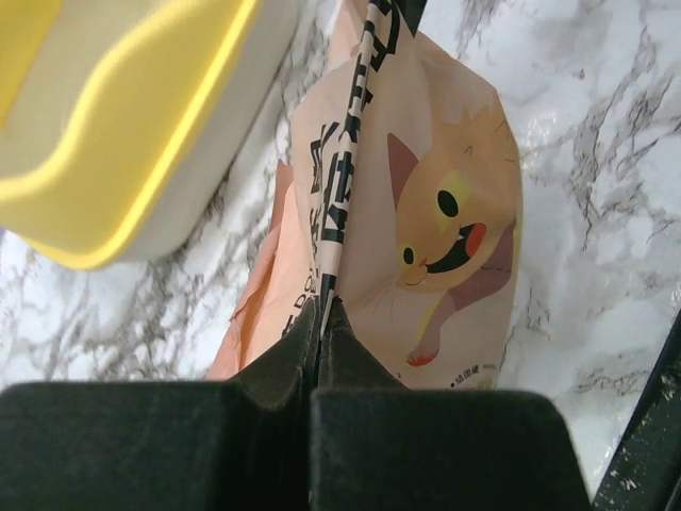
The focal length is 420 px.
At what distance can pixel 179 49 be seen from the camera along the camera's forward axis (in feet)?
1.01

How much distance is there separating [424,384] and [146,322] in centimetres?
33.9

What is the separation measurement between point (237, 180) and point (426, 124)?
0.29 metres

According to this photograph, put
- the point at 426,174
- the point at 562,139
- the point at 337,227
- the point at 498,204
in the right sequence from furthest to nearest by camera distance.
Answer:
the point at 562,139 > the point at 498,204 > the point at 426,174 > the point at 337,227

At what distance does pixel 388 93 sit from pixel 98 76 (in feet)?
0.80

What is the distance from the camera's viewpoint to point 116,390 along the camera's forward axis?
35 mm

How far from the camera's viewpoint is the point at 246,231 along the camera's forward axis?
390 millimetres

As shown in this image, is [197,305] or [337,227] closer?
[337,227]

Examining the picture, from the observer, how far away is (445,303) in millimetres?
178

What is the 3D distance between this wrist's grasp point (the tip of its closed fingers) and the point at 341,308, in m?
0.02

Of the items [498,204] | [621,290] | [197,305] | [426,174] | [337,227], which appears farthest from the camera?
[197,305]

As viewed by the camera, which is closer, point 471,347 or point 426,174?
point 426,174

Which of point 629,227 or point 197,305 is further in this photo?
point 197,305

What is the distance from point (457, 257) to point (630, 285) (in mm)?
159

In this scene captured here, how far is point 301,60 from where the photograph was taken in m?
0.40

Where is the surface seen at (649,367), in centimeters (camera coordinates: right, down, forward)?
(18.4, 6.4, 24.8)

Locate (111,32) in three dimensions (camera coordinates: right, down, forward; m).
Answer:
(-0.273, -0.268, 0.484)

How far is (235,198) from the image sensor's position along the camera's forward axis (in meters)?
0.40

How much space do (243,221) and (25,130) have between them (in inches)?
11.36

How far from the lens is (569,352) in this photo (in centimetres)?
26.6

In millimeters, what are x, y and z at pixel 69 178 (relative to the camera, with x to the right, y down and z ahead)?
(-194, -58, 292)

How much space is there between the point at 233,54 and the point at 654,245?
327 millimetres

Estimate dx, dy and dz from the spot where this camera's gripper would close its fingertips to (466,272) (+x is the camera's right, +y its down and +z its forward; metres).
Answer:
(0.060, -0.014, 0.031)

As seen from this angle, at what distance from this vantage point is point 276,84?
0.41 meters

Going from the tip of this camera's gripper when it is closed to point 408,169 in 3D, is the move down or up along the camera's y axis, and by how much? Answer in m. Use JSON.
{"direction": "up", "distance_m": 0.050}

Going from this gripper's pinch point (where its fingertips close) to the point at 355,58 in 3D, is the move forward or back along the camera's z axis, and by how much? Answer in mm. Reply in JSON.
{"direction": "back", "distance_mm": 23}

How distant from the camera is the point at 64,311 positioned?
47.9 centimetres
